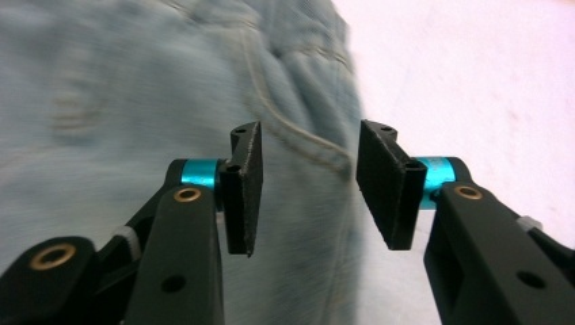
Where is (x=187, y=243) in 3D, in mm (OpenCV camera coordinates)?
(-20, 16, 60)

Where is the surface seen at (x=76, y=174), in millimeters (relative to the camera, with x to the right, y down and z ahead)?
(-102, 5, 142)

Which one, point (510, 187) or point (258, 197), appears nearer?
point (258, 197)

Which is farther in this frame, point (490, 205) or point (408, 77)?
point (408, 77)

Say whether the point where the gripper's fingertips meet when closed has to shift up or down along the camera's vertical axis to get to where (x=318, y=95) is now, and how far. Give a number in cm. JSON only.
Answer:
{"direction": "up", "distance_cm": 4.6}

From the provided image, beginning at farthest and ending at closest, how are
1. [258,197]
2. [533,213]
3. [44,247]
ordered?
[533,213] → [258,197] → [44,247]

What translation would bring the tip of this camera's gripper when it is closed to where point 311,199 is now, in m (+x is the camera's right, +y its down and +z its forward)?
(0.002, 0.008, 0.018)

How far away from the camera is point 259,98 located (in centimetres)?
16.2

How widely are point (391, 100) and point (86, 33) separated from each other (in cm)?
19.6

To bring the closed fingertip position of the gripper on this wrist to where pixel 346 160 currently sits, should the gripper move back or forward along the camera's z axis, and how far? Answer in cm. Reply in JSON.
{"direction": "forward", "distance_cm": 2.9}

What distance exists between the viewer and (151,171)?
140 mm

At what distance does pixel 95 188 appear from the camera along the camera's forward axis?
0.442 feet

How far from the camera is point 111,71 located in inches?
6.79

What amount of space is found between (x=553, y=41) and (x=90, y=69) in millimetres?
303

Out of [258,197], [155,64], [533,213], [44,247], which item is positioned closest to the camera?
[44,247]

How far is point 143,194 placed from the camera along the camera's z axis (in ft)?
0.429

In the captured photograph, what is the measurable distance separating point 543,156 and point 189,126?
185 millimetres

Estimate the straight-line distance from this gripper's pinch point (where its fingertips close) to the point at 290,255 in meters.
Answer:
0.029

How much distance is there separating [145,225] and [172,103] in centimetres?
9.9

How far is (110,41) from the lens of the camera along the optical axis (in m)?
0.181

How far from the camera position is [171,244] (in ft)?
0.198

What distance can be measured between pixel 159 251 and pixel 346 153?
0.102 metres

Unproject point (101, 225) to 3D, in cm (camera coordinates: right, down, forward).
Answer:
(-7.8, 2.6, 12.3)

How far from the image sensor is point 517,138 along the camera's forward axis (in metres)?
0.160

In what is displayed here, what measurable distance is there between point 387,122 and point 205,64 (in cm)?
11.0

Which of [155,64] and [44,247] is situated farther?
[155,64]

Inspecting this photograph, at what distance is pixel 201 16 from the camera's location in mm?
189
